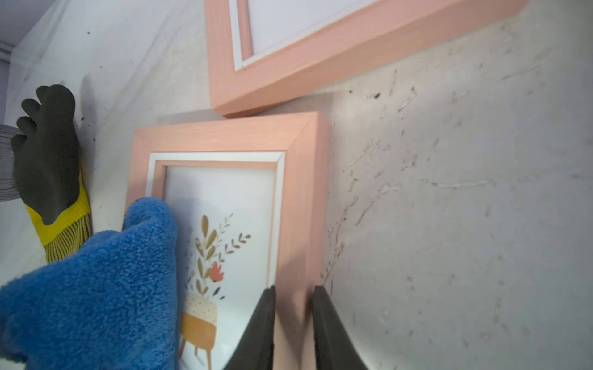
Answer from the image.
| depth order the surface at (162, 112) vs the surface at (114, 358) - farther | the surface at (162, 112) |
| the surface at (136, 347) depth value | 12.0 centimetres |
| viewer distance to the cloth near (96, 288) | 11.0 centimetres |
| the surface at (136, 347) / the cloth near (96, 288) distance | 4.0 centimetres |
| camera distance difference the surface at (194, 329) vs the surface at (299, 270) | 3.6 centimetres |
